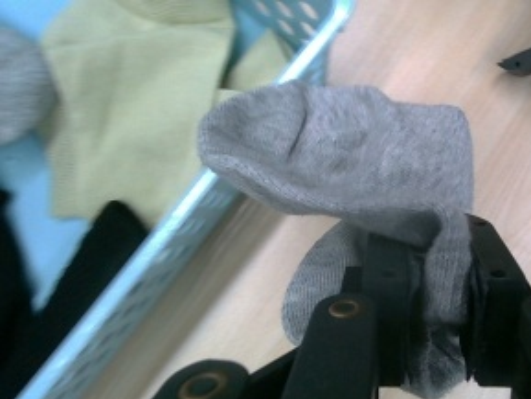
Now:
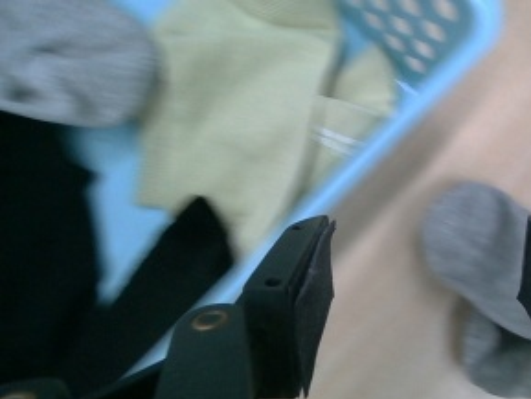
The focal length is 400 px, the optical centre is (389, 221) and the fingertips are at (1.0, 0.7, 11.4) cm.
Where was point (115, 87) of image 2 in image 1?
[6, 104]
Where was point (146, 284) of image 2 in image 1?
[72, 291]
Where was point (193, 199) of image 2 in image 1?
[109, 204]
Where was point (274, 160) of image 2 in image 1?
[183, 157]
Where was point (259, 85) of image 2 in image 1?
[159, 85]
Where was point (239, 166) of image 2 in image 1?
[150, 167]
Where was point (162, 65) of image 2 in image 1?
[53, 77]
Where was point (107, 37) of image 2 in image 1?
out of view
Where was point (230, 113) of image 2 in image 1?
[133, 116]
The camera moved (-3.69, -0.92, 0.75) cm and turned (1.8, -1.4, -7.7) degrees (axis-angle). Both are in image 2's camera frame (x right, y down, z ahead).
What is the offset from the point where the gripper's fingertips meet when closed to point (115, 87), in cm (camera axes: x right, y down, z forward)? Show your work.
Same point in image 1: (6, 104)
Lens distortion: small
Without the rotation = (6, 104) rotated by (-1.8, 1.4, 7.7) degrees = (46, 72)
Shift in x = 46 − 115 = -69 px
Pixels from centre = 46 − 389 = -343 px
Depth = (focal length × move right − pixels from centre × move ahead) / shift = (400 × (-3.69) − (-343) × 0.75) / (-69) = (-1476 − (-257.25)) / (-69) = -1218.75 / (-69) = 17.7 cm
Right of the camera ≈ -12.3 cm
Down from the camera ≈ -6.0 cm
Offset = (right, down, depth) − fingertips = (-12.3, -6.0, 17.7) − (1.0, 0.7, 11.4) = (-13.3, -6.7, 6.3) cm
Is that point where the fingertips would close? no
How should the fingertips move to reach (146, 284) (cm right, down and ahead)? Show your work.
Same point in image 1: (72, 291)
Lens distortion: small
Without the rotation = (72, 291) rotated by (-1.8, 1.4, 7.7) degrees = (79, 261)
Shift in x = 79 − 146 = -67 px
Pixels from centre = 79 − 389 = -310 px
Depth = (focal length × move right − pixels from centre × move ahead) / shift = (400 × (-3.69) − (-310) × 0.75) / (-67) = (-1476 − (-232.5)) / (-67) = -1243.5 / (-67) = 18.6 cm
Right of the camera = (x − centre x) × depth / focal length = (146 − 389) × 18.6 / 400 = -11.3 cm
Down from the camera = (y − centre y) × depth / focal length = (284 − 221) × 18.6 / 400 = 2.9 cm
Offset = (right, down, depth) − fingertips = (-11.3, 2.9, 18.6) − (1.0, 0.7, 11.4) = (-12.3, 2.2, 7.2) cm
Is that point where the fingertips would close? no
